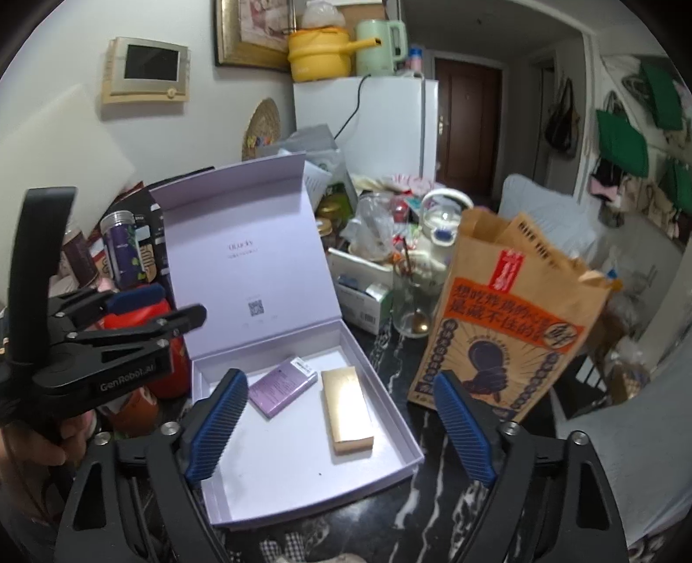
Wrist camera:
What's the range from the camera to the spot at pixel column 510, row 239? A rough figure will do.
~8in
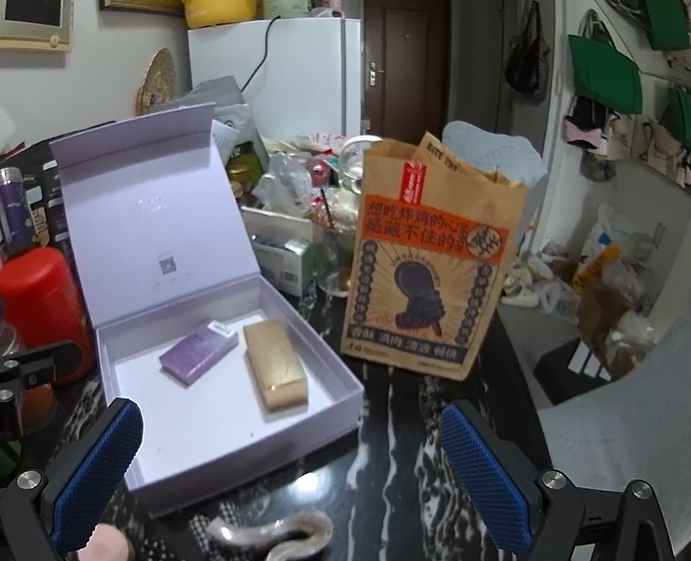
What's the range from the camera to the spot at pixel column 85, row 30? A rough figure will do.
~19in
